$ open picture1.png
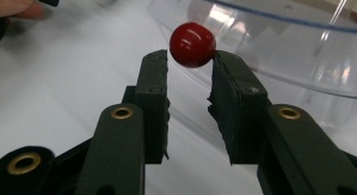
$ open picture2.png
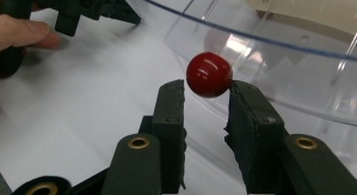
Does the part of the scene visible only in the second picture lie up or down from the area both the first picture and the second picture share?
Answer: up
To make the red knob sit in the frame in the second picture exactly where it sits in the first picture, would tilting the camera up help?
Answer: no
